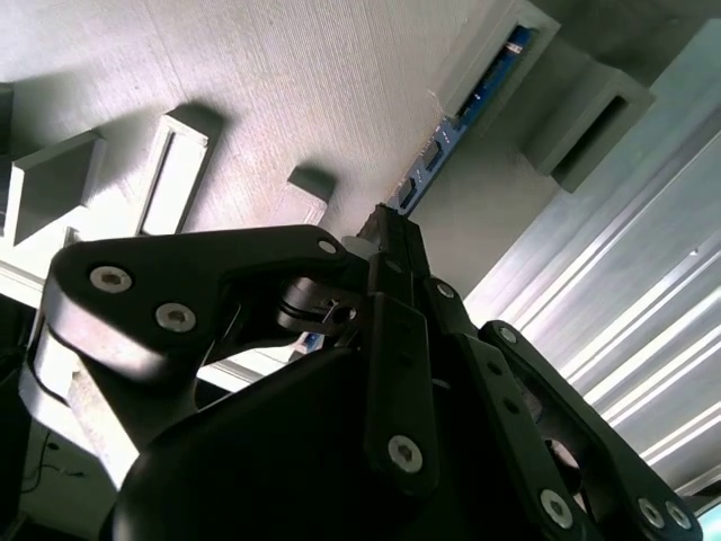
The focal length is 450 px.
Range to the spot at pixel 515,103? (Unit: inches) 5.9 inches
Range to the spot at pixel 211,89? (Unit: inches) 6.1 inches
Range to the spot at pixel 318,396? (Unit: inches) 3.0 inches
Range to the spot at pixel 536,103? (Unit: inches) 5.9 inches
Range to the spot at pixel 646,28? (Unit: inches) 5.4 inches
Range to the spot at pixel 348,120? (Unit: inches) 6.2 inches
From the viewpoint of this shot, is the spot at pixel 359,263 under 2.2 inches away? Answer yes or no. no
